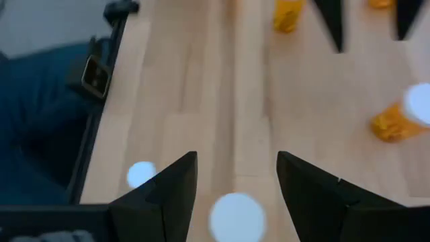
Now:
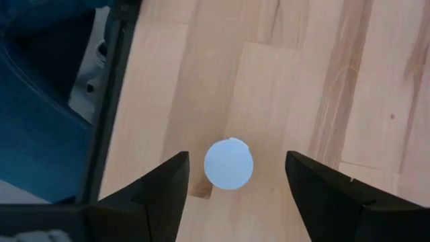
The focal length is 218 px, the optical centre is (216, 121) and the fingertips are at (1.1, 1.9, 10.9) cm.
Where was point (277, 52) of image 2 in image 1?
[186, 116]
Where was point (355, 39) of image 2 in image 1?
[229, 97]
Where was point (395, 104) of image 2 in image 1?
[261, 133]
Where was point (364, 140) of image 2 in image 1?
[247, 159]
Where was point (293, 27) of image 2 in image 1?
[193, 99]
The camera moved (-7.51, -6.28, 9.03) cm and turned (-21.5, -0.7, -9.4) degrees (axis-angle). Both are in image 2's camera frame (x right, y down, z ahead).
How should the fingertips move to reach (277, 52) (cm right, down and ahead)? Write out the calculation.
Match in image 1: (186, 116)
Lens distortion: small
With the camera's turn undone = (186, 116) rotated by (21.5, 0.7, 9.4) degrees = (195, 24)
Shift in x = 195 − 277 = -82 px
Pixels from centre = 195 − 216 = -21 px
Depth = (focal length × move right − pixels from centre × move ahead) / shift = (218 × (-7.51) − (-21) × 9.03) / (-82) = (-1637.18 − (-189.63)) / (-82) = -1447.55 / (-82) = 17.7 cm
Right of the camera = (x − centre x) × depth / focal length = (277 − 216) × 17.7 / 218 = 5.0 cm
Down from the camera = (y − centre y) × depth / focal length = (52 − 121) × 17.7 / 218 = -5.6 cm
Offset = (right, down, depth) − fingertips = (5.0, -5.6, 17.7) − (1.1, 1.9, 10.9) = (3.9, -7.5, 6.8) cm
Is that point where the fingertips would close? no
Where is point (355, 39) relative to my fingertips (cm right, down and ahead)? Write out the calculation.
Match in image 1: (229, 97)
Lens distortion: small
With the camera's turn undone = (229, 97) rotated by (21.5, 0.7, 9.4) degrees = (245, 10)
Shift in x = 245 − 355 = -110 px
Pixels from centre = 245 − 216 = 29 px
Depth = (focal length × move right − pixels from centre × move ahead) / shift = (218 × (-7.51) − 29 × 9.03) / (-110) = (-1637.18 − 261.87) / (-110) = -1899.05 / (-110) = 17.3 cm
Right of the camera ≈ 11.2 cm
Down from the camera ≈ -6.6 cm
Offset = (right, down, depth) − fingertips = (11.2, -6.6, 17.3) − (1.1, 1.9, 10.9) = (10.1, -8.5, 6.4) cm
Is that point where the fingertips would close? no
